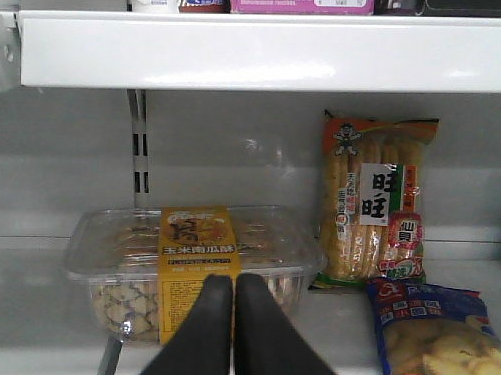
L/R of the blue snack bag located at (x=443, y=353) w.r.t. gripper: right
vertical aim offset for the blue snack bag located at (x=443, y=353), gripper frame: 8.2 inches down
